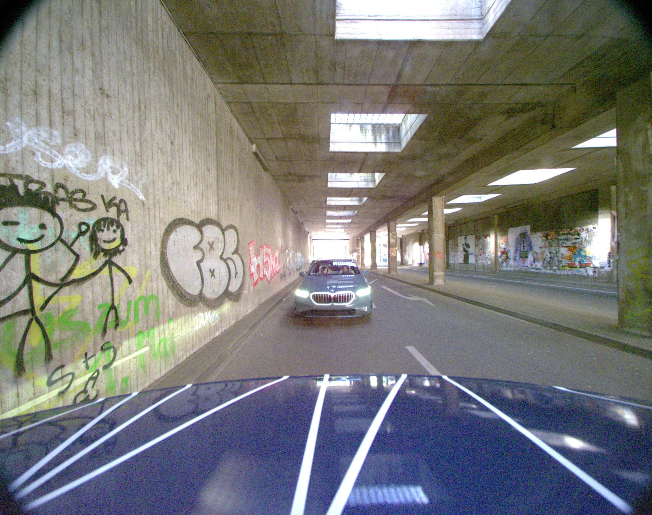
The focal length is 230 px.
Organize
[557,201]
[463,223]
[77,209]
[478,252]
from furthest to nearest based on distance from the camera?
[463,223], [478,252], [557,201], [77,209]

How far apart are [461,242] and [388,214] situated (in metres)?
9.96

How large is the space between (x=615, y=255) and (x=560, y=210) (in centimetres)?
1250

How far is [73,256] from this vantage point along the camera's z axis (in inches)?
76.3

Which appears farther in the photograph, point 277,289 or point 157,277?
point 277,289

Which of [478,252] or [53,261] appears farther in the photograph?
[478,252]

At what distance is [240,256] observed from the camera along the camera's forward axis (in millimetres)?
5806

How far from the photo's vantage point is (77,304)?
198 centimetres

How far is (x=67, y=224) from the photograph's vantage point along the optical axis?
75.2 inches

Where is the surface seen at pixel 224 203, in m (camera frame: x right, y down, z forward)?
(-2.22, -1.23, 4.93)

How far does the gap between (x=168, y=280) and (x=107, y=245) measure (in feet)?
3.16

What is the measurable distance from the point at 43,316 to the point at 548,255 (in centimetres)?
1953

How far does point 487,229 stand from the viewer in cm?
1886

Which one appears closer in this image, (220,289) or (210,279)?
(210,279)

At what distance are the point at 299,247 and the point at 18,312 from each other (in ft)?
58.9

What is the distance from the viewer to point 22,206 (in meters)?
1.63

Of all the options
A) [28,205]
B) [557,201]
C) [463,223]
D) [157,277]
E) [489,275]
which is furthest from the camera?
[463,223]

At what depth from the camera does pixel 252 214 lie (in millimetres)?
6823

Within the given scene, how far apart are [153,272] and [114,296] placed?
571mm

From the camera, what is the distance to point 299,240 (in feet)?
62.6

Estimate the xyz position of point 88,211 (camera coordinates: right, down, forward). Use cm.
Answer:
(-218, -44, 208)

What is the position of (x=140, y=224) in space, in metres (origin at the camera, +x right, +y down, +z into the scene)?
(-2.17, -0.41, 2.66)

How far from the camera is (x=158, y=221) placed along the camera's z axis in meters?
2.95
